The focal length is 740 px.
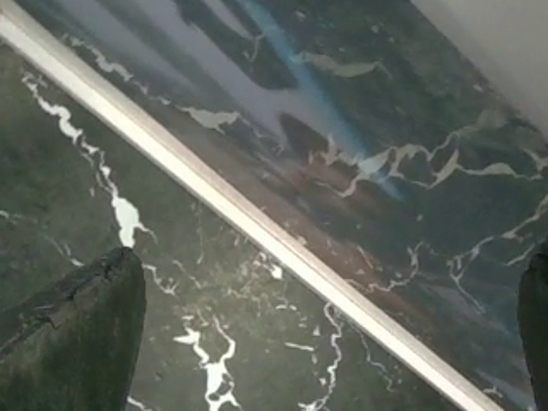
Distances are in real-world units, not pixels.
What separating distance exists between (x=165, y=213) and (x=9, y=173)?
0.076m

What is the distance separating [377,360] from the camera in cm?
42.9

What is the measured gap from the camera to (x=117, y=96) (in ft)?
1.141

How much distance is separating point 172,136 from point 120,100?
0.097 ft

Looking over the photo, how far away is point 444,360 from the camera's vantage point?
434 mm

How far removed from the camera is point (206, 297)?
0.396 meters

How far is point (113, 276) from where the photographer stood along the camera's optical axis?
13.2 centimetres

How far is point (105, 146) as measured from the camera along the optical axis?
0.372m

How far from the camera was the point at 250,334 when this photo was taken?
0.405 metres

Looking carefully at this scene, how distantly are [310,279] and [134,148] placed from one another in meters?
0.119

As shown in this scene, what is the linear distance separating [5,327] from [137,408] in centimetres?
30.2

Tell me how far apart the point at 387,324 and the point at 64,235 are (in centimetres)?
18.3

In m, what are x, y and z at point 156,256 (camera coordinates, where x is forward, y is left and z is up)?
(0.385, 0.059, -0.025)

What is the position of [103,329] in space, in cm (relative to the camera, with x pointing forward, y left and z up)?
(12.8, 2.8, -2.1)

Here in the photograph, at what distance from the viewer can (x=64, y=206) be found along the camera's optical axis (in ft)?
1.214

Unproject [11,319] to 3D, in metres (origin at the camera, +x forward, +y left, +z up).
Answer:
(0.109, 0.037, -0.016)

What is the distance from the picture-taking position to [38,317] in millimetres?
108
